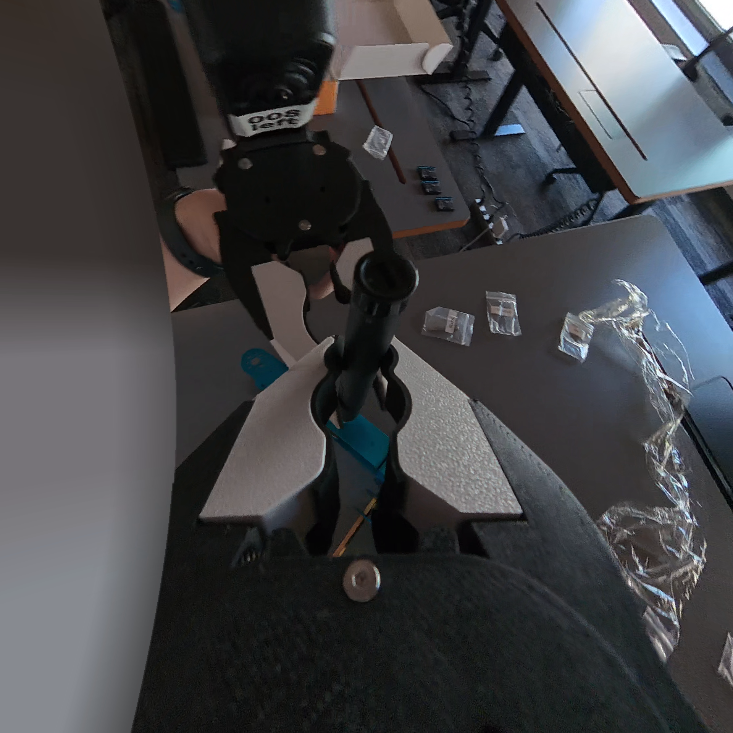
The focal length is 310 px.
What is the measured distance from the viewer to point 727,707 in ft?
1.007

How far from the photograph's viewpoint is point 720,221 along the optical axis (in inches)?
87.70

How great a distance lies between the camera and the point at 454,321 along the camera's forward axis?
37.6 centimetres

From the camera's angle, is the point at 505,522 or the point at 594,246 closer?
the point at 505,522

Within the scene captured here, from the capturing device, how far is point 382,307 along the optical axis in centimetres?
8.6

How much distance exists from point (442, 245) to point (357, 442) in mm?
1692

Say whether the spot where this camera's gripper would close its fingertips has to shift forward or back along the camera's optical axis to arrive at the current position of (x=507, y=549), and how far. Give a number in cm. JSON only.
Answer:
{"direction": "back", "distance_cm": 9.5}

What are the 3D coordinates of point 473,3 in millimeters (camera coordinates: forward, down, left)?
(2079, -2453, -721)

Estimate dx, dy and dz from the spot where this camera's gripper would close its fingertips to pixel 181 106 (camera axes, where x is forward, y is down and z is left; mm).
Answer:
(660, -674, 488)

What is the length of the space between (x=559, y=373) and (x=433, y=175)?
0.787m

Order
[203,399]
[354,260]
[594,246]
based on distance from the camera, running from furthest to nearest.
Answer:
[594,246] → [203,399] → [354,260]

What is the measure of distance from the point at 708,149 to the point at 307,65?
2031 millimetres

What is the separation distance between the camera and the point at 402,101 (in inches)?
39.24

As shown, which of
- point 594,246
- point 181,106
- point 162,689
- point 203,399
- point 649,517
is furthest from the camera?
point 181,106

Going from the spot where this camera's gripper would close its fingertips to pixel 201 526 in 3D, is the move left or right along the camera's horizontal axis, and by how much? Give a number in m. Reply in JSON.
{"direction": "left", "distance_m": 0.032}

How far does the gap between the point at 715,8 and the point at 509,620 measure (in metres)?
4.302

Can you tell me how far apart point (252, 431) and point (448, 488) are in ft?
0.173

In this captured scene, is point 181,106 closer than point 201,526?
No

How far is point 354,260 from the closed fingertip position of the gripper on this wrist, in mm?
53

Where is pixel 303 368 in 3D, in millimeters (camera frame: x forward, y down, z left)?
(110, 1, 23)

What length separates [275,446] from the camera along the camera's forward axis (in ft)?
0.261

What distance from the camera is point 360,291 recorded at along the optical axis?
0.085 meters

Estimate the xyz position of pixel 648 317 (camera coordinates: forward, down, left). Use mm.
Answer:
(433, -70, -396)

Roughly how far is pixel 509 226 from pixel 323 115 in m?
1.358

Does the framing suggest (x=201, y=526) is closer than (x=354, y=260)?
Yes

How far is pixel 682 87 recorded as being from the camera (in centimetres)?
138.8

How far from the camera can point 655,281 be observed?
46.0cm
